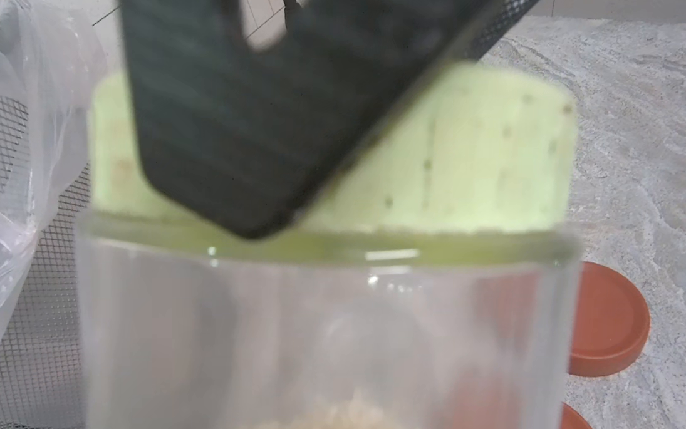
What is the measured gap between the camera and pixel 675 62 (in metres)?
0.501

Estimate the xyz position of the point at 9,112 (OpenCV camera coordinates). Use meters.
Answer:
(-0.157, -0.044, 0.191)

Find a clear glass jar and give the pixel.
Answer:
(316, 352)

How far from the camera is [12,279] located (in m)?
0.194

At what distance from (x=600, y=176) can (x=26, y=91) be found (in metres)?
0.445

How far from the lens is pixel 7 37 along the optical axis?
7.40 inches

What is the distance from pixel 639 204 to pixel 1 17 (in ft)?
1.509

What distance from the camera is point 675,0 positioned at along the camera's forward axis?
0.595m

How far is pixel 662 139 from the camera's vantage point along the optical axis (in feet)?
1.413

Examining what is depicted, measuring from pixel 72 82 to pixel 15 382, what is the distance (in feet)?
0.561

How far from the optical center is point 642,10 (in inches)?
24.53

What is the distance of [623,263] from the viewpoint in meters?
0.351

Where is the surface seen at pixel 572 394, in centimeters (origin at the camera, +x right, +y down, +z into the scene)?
(16.0, 12.0, 29.7)

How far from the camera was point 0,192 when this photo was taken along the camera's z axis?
0.192 meters
